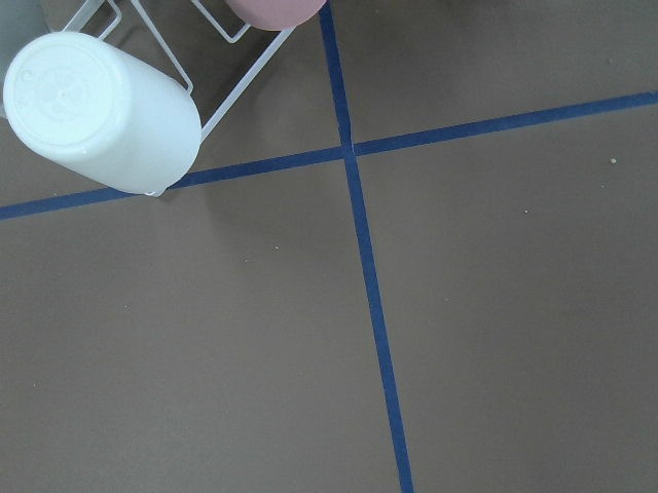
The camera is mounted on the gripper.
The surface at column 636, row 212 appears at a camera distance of 0.364 meters.
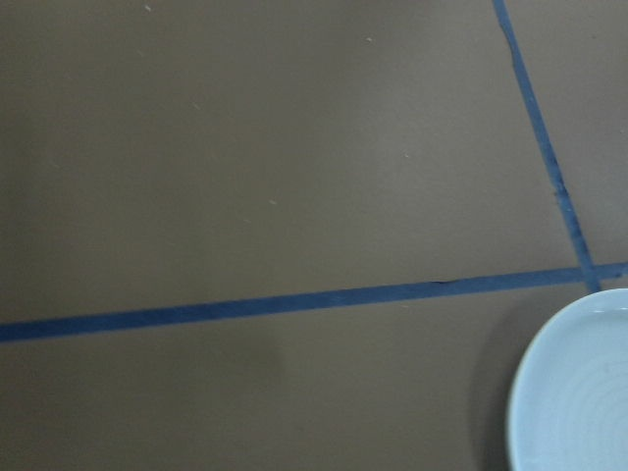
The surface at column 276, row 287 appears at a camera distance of 0.271 meters.
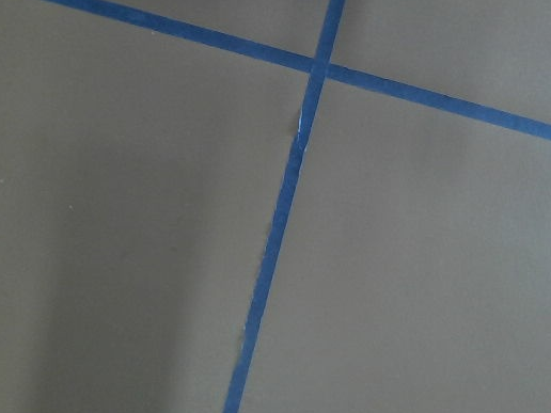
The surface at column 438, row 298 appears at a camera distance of 0.341 meters.
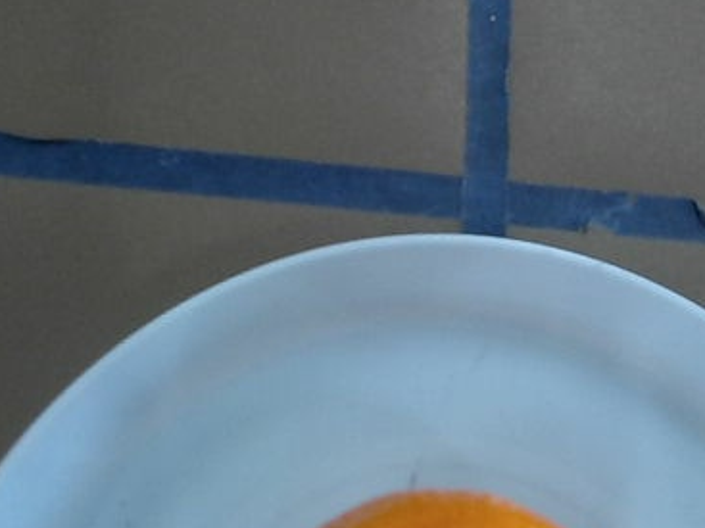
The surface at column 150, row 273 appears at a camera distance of 0.183 meters.
